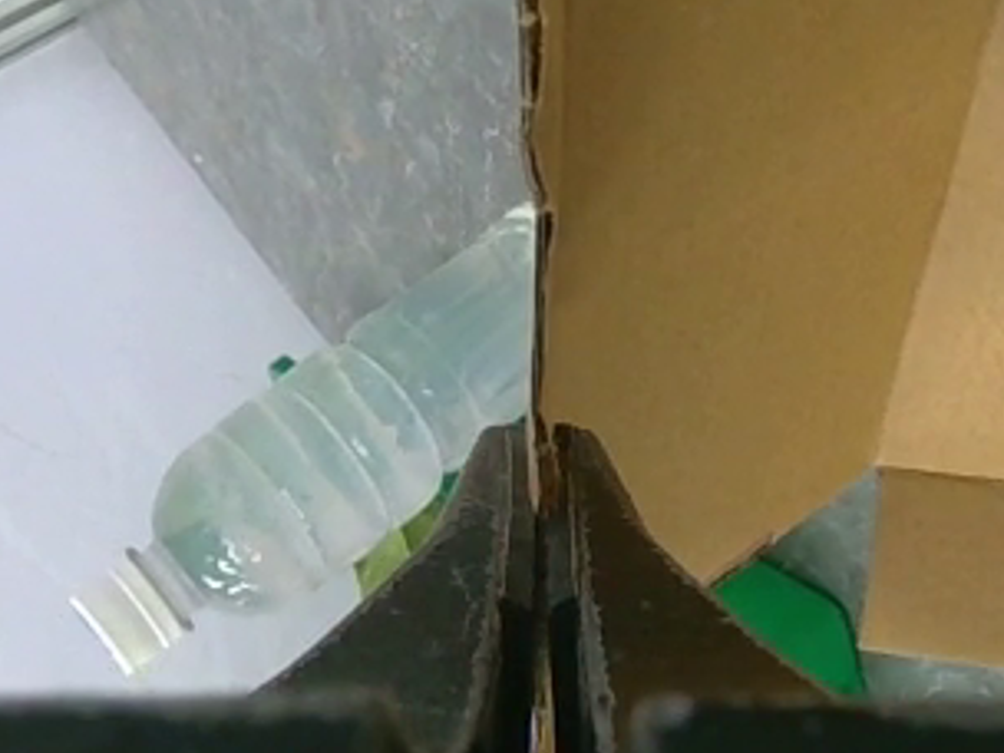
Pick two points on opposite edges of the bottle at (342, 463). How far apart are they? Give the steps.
Physical span ≈ 6.0 cm
Edges: (281, 381), (394, 531)
Span in pixels = √((394 - 281)² + (531 - 381)²) = 188 px
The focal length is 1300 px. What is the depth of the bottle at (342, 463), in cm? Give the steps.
Depth = focal length · physical span / span in pixels = 1300 · 6.0 / 188 = 41.5 cm
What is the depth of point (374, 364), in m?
0.414
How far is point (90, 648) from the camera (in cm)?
79.1
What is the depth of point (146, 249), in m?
0.872
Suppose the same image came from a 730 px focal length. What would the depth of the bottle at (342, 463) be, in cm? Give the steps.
Depth = focal length · physical span / span in pixels = 730 · 6.0 / 188 = 23.3 cm
